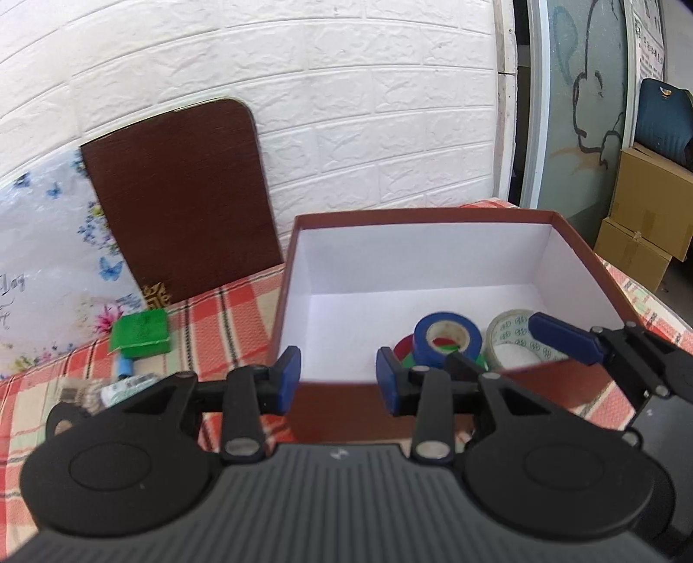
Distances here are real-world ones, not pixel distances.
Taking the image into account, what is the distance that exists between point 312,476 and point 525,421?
51 mm

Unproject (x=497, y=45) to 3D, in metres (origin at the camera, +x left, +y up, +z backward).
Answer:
(-0.298, 0.431, -0.428)

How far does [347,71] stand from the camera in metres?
0.37

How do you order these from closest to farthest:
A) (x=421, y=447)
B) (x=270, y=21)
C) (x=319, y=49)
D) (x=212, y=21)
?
(x=421, y=447)
(x=212, y=21)
(x=270, y=21)
(x=319, y=49)

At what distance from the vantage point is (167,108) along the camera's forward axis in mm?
295

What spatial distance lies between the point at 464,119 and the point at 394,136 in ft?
0.51

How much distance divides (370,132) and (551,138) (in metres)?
0.51

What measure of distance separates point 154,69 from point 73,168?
0.14 meters

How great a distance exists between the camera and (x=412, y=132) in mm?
458

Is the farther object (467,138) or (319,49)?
(467,138)

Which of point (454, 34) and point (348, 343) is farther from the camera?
point (454, 34)

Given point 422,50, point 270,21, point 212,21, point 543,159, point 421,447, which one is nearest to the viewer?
point 421,447

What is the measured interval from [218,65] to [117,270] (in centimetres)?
27.4

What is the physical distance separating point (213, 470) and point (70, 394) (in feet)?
1.07

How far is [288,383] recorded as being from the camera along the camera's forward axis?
0.10 m

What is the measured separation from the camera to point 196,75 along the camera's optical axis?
0.953ft

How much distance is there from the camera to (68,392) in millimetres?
240

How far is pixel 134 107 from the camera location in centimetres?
27.5

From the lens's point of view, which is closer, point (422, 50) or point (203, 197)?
point (203, 197)

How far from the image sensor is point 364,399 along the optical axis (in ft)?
0.57

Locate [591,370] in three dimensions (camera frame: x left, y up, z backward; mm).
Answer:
(-176, -63, -165)

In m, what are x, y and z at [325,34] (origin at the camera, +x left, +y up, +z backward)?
(0.014, 0.310, -0.325)

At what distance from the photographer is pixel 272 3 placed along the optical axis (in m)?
0.28
